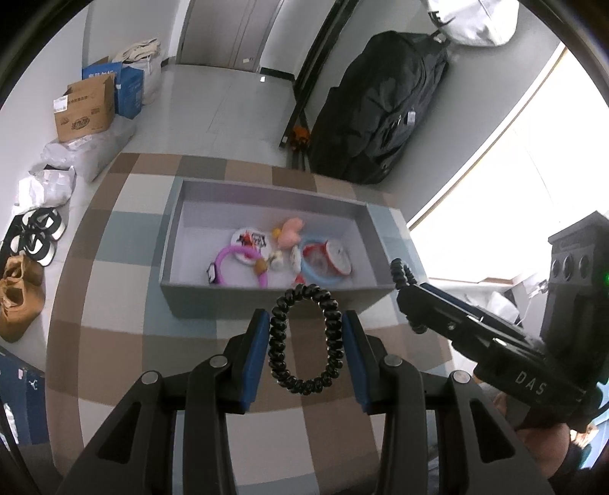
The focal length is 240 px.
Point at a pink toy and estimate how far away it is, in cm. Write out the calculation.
Pixel: (286, 236)
Opposite edges: (277, 242), (303, 224)
Span in the image = √((303 - 277)² + (242 - 224)²) = 32 px
Physical span ≈ 3.2 cm
Depth = focal length · physical span / span in the image = 240 · 3.2 / 32 = 24.0 cm
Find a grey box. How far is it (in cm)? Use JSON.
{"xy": [210, 210], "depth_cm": 20.4}
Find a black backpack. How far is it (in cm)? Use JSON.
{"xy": [366, 119], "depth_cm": 41.1}
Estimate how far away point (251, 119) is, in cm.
117.7
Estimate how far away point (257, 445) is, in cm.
13.6
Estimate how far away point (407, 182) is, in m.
0.487
